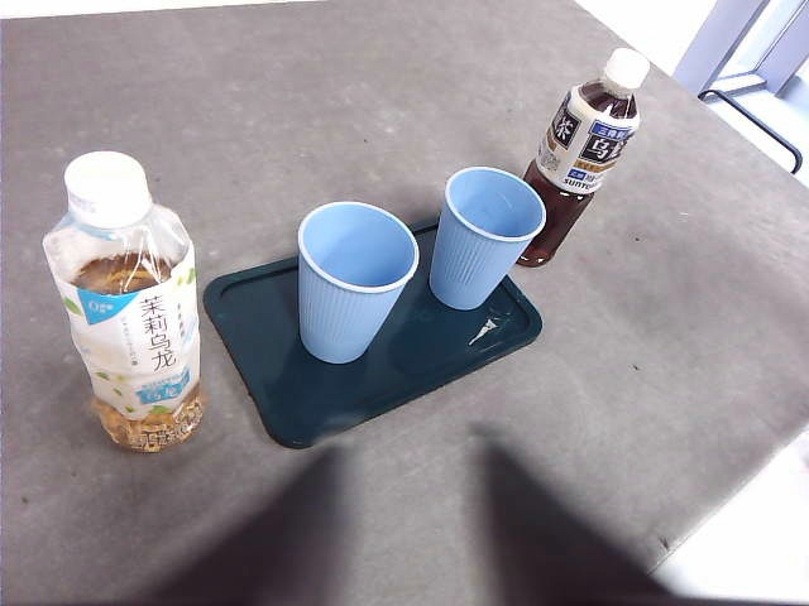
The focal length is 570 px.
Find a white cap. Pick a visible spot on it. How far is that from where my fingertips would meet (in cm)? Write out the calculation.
Where the fingertips would meet: pixel (418, 441), depth ~ 12.3 cm
White cap: pixel (105, 182), depth ~ 23.7 cm
Forward = object depth - fingertip depth = 23.7 - 12.3 = 11.4 cm
Right of the fingertips ~ -12.8 cm
Down from the fingertips ~ -8.0 cm
Total distance = sqrt(forward**2 + right**2 + down**2) = sqrt(11.4**2 + (-12.8)**2 + (-8.0)**2) = 18.9 cm
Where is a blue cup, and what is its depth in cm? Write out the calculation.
Location: (493, 213)
Edge pixels: (431, 287), (516, 177)
Size in pixels = sqrt((516 - 431)**2 + (287 - 177)**2) = 139 px
Real size ~ 12.0 cm
Depth = focal length * real size / size in pixels = 570 * 12.0 / 139 = 49.2 cm
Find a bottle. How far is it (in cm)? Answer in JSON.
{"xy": [119, 253], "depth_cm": 25.6}
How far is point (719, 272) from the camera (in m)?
0.664
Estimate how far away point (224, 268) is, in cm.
49.1
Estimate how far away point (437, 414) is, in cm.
45.6
